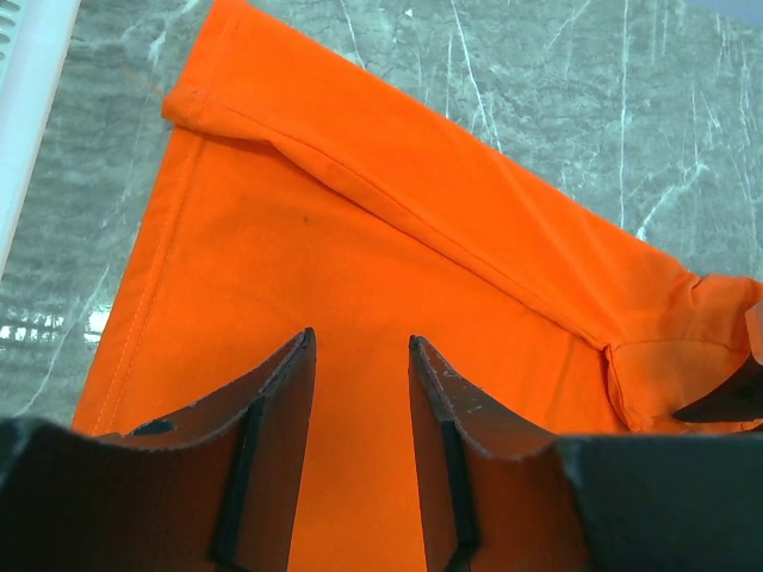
Gripper aimed at the cloth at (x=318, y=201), within 4 cm? Reply YES or NO. Answer: NO
How far ahead of the fingertips, in the direction they point, is the cloth? I need it in cm. Answer: 15.2 cm
